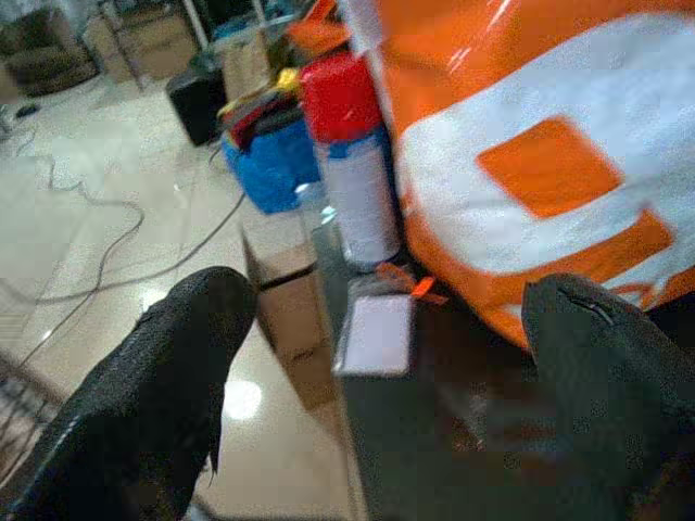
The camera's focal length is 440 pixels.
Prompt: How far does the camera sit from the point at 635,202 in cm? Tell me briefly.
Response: Close to 24.7 cm.

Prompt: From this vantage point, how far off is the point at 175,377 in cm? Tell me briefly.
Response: Approximately 6.8 cm.

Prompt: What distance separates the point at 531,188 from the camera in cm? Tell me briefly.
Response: It's roughly 24.6 cm from the lens.

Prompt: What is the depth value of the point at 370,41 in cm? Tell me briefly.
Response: Its depth is about 25.1 cm.

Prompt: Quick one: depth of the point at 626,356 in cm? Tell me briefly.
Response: Estimated at 6.8 cm.

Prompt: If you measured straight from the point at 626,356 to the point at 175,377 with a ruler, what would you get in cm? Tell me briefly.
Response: Roughly 6.9 cm.

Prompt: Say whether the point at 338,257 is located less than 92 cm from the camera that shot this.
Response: Yes

